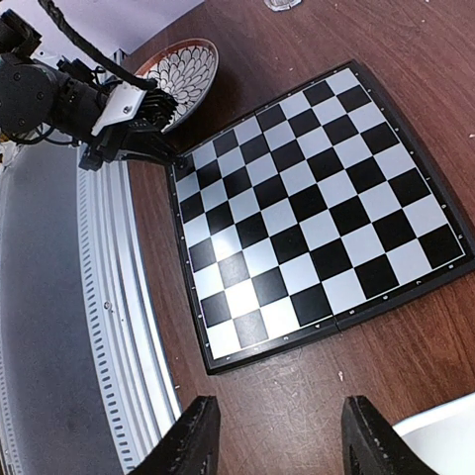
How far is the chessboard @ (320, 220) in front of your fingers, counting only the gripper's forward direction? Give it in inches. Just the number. 9
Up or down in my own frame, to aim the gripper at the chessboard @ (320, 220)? down
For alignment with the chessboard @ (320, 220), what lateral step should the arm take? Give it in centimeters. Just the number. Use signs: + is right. 4
